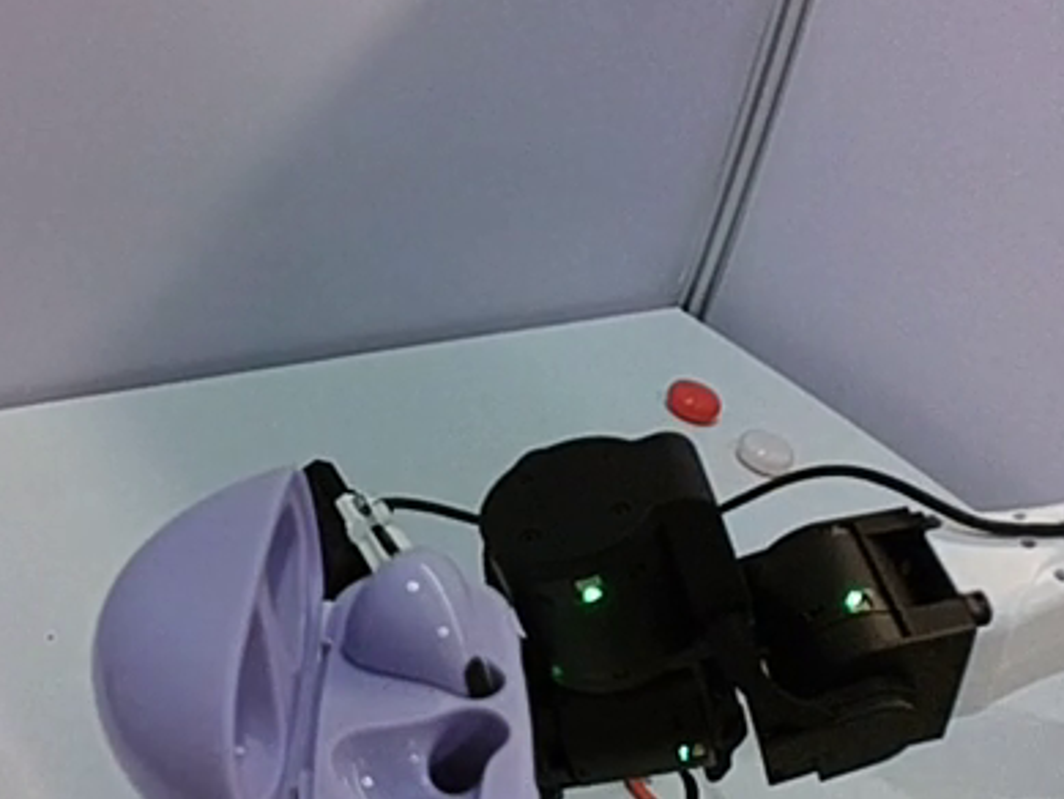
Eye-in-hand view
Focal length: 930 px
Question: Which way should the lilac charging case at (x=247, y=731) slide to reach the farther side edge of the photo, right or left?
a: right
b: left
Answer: a

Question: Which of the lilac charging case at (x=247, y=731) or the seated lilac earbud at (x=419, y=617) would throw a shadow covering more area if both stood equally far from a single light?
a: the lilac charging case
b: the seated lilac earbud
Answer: a

